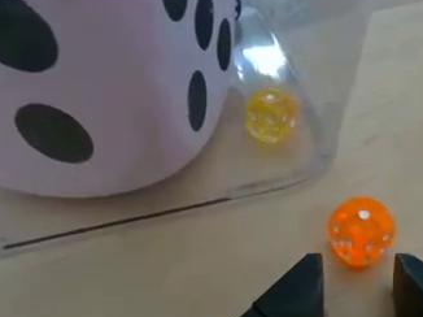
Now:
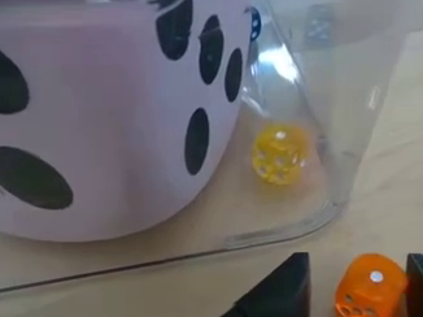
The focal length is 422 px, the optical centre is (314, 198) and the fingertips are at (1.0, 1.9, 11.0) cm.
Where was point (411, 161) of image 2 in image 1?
[389, 119]
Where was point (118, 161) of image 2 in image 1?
[133, 115]
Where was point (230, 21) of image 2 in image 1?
out of view
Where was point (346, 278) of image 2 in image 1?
[337, 215]
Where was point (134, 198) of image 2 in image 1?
[147, 150]
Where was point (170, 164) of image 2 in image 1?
[177, 120]
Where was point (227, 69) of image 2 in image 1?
[218, 37]
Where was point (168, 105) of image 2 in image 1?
[171, 65]
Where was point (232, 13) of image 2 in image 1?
out of view
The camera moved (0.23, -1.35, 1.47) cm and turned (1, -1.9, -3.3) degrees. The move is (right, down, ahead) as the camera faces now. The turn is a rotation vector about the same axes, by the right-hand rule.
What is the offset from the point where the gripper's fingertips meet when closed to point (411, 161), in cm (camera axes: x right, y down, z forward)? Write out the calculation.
Match in image 1: (389, 119)
Lens distortion: small
With the camera's turn undone = (389, 119) rotated by (-1, 1.9, 3.3) degrees = (408, 131)
Parallax in y = 131 − 161 = -30 px
Pixels from centre = 131 − 198 = -67 px
Depth = (focal length × move down − pixels from centre × move ahead) / parallax = (422 × (-1.35) − (-67) × 1.47) / (-30) = (-569.7 − (-98.49)) / (-30) = -471.21 / (-30) = 15.7 cm
Right of the camera = (x − centre x) × depth / focal length = (411 − 314) × 15.7 / 422 = 3.6 cm
Down from the camera = (y − centre y) × depth / focal length = (161 − 198) × 15.7 / 422 = -1.4 cm
Offset = (right, down, depth) − fingertips = (3.6, -1.4, 15.7) − (1.0, 1.9, 11.0) = (2.6, -3.3, 4.7) cm
Between the fingers? no
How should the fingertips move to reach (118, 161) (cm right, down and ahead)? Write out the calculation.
Match in image 1: (133, 115)
Lens distortion: small
With the camera's turn undone = (133, 115) rotated by (-1, 1.9, 3.3) degrees = (155, 114)
Parallax in y = 114 − 161 = -47 px
Pixels from centre = 114 − 198 = -84 px
Depth = (focal length × move down − pixels from centre × move ahead) / parallax = (422 × (-1.35) − (-84) × 1.47) / (-47) = (-569.7 − (-123.48)) / (-47) = -446.22 / (-47) = 9.5 cm
Right of the camera = (x − centre x) × depth / focal length = (118 − 314) × 9.5 / 422 = -4.4 cm
Down from the camera = (y − centre y) × depth / focal length = (161 − 198) × 9.5 / 422 = -0.8 cm
Offset = (right, down, depth) − fingertips = (-4.4, -0.8, 9.5) − (1.0, 1.9, 11.0) = (-5.4, -2.7, -1.5) cm
Between the fingers? no
